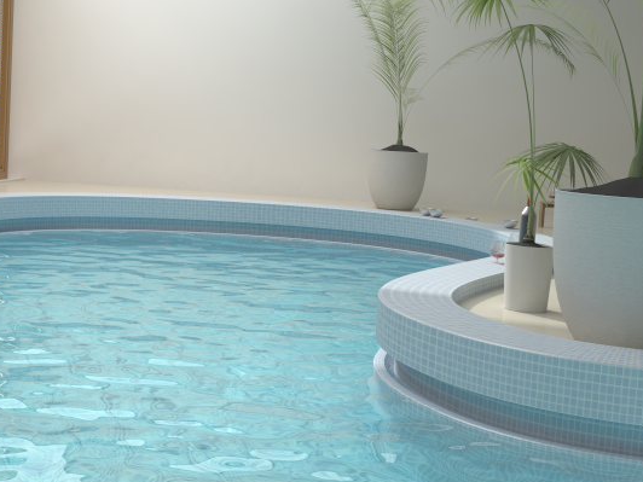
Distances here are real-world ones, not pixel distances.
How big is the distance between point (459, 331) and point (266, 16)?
29.9 ft

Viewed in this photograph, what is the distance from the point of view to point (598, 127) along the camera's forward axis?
12618mm

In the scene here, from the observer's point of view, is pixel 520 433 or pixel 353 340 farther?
pixel 353 340

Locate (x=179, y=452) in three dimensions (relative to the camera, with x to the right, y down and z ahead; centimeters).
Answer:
(-48, 71, 358)

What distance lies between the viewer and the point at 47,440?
3604 mm

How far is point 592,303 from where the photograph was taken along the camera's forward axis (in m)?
4.36

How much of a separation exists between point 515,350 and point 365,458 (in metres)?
0.74

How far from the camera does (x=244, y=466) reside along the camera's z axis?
3481 mm

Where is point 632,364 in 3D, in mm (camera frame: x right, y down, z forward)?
(1091, 432, 3861)

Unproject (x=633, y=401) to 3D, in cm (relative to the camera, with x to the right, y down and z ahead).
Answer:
(109, 56, 383)

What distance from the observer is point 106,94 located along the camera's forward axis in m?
13.0

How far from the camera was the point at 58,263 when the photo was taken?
7.83m

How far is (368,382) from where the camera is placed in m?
4.77

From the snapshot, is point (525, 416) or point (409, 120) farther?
point (409, 120)

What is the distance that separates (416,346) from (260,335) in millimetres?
1389

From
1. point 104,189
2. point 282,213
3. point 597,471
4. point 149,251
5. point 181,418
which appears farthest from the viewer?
point 104,189

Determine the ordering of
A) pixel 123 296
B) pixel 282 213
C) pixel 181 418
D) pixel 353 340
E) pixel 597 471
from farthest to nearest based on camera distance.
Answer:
pixel 282 213 > pixel 123 296 > pixel 353 340 > pixel 181 418 > pixel 597 471

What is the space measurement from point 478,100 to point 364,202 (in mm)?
1785

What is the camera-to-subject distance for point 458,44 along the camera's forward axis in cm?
1264

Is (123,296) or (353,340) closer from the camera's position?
(353,340)

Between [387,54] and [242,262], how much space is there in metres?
5.00

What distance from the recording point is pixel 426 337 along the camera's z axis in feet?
14.4

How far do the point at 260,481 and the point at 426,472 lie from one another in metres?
0.57
